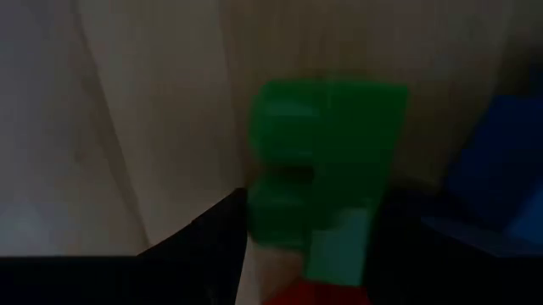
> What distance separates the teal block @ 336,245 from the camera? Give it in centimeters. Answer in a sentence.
The teal block @ 336,245 has a depth from the camera of 9 cm.
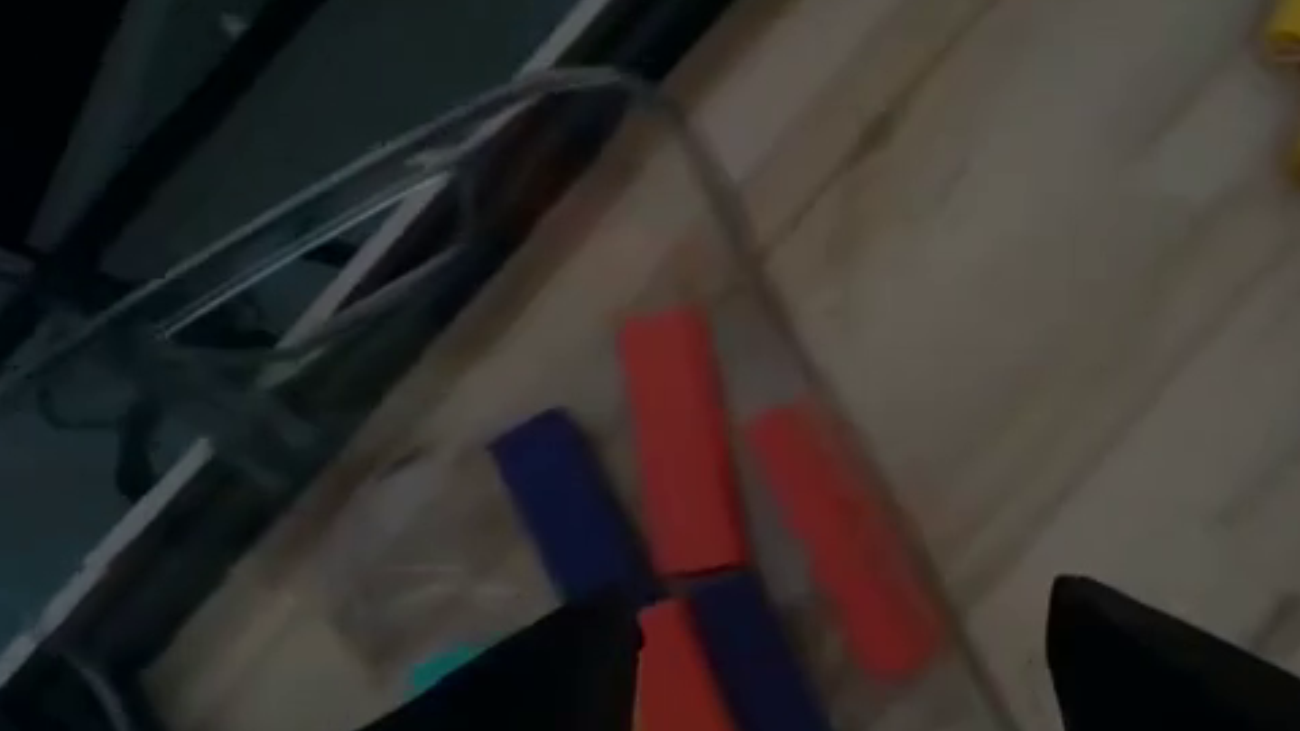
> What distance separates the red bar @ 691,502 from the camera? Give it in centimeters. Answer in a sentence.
The red bar @ 691,502 has a depth from the camera of 24 cm.
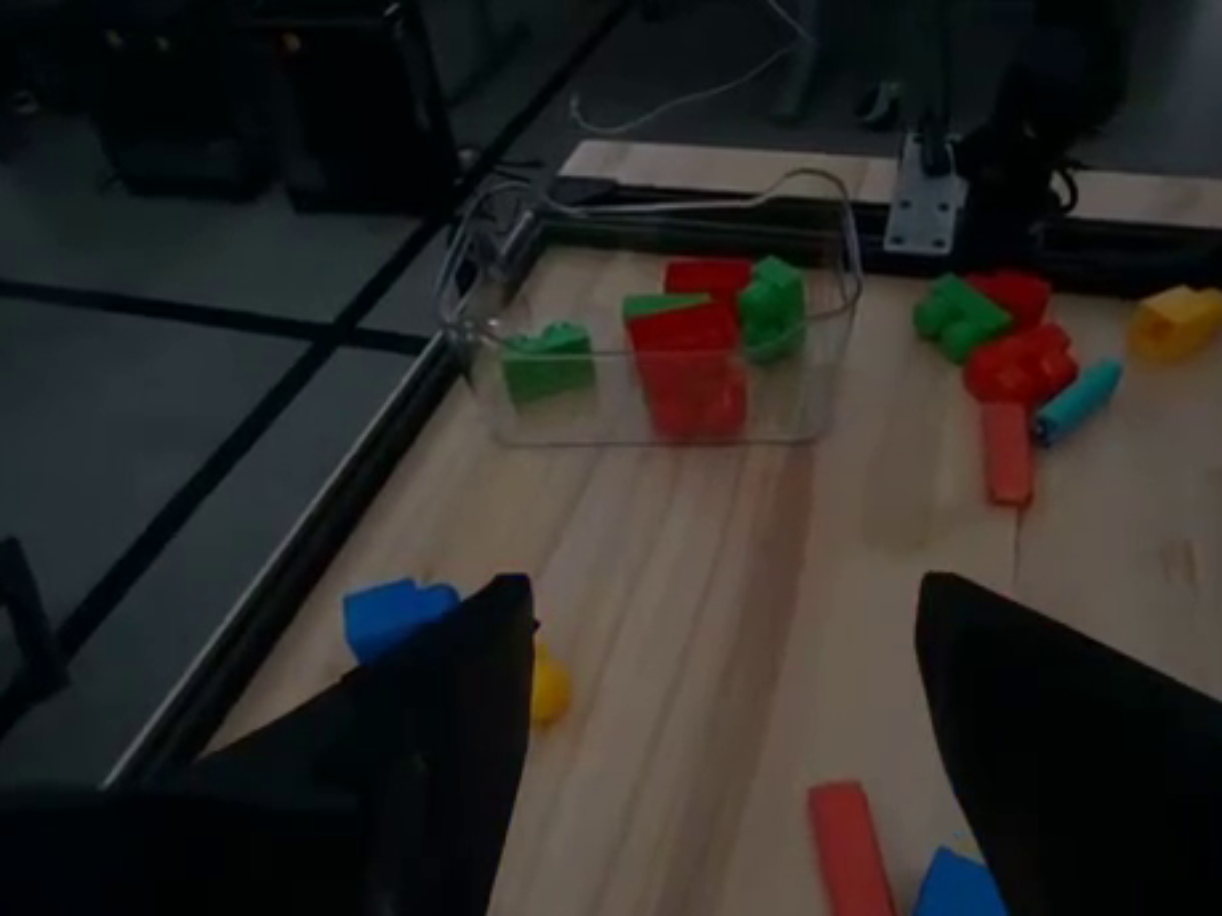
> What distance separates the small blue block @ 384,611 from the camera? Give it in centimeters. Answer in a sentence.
The small blue block @ 384,611 has a depth from the camera of 45 cm.
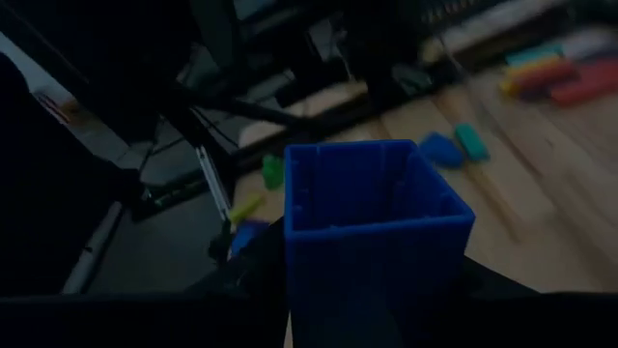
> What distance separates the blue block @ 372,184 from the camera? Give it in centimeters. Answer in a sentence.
The blue block @ 372,184 has a depth from the camera of 8 cm.
